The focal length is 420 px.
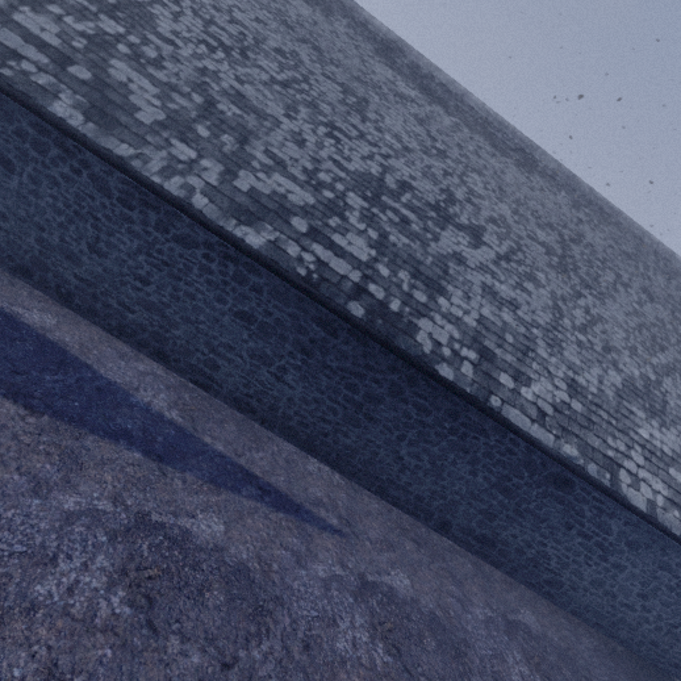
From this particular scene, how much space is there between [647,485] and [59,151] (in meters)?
12.8

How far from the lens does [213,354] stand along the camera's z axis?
808 centimetres

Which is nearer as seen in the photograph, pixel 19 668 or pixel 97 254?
pixel 19 668

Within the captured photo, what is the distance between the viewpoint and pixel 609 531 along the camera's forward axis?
842 centimetres

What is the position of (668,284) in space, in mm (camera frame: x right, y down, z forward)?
(9850, -1664, 12250)

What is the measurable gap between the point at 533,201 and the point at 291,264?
774cm

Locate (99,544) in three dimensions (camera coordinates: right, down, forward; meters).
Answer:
(-2.57, 2.19, 4.54)

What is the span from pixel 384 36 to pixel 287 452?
1169 centimetres

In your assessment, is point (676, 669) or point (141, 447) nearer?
point (141, 447)

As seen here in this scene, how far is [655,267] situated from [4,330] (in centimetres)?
1587

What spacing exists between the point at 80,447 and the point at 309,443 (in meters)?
4.03

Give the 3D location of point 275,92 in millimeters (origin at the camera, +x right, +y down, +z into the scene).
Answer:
(-1404, -5412, 9492)

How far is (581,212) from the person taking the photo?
1226cm

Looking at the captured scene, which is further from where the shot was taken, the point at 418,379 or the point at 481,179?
the point at 481,179

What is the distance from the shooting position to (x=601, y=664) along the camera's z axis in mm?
7958

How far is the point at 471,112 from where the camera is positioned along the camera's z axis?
484 inches

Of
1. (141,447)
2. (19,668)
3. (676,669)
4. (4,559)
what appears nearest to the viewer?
(19,668)

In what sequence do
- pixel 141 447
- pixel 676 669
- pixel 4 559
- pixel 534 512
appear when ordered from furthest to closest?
1. pixel 676 669
2. pixel 534 512
3. pixel 141 447
4. pixel 4 559

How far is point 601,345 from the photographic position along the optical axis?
9730 mm

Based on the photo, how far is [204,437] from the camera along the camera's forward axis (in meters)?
7.08

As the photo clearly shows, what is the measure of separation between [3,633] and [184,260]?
567cm

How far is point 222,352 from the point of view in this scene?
8.06 metres

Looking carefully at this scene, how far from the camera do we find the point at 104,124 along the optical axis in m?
7.37
